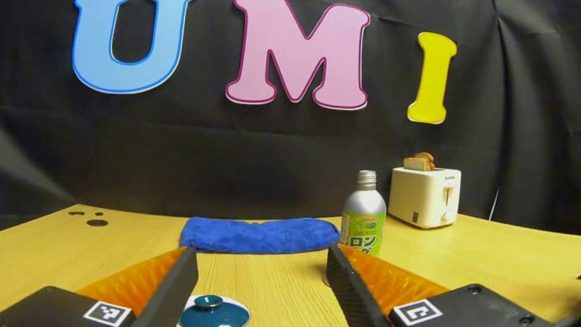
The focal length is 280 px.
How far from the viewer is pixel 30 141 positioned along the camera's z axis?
47.4 cm

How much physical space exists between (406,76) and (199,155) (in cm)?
59.9

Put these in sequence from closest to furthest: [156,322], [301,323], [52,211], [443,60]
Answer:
[156,322]
[301,323]
[52,211]
[443,60]

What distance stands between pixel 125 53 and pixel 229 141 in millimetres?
356

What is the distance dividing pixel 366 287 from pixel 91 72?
699 mm

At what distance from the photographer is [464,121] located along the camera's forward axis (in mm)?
718

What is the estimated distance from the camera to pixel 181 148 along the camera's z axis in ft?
1.985

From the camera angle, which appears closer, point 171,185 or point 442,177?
point 442,177

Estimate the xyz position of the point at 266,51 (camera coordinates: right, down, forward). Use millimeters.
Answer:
(-53, -298, 585)

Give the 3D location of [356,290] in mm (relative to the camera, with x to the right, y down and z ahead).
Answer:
(30, 63, 103)

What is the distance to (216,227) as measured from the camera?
55.8cm

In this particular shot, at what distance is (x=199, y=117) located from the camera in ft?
1.947

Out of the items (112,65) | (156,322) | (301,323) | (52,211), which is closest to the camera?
(156,322)

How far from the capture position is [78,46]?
452mm

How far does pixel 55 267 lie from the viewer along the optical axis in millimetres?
270

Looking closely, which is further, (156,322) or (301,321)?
(301,321)

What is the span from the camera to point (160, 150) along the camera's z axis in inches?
23.44

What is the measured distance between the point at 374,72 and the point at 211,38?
0.427 m

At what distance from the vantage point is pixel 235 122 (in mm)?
614

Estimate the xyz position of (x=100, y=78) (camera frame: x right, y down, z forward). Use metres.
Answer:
(-0.448, -0.218, 0.494)

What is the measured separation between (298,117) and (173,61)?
1.103 ft

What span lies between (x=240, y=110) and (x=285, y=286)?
1.441 feet

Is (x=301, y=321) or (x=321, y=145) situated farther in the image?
(x=321, y=145)
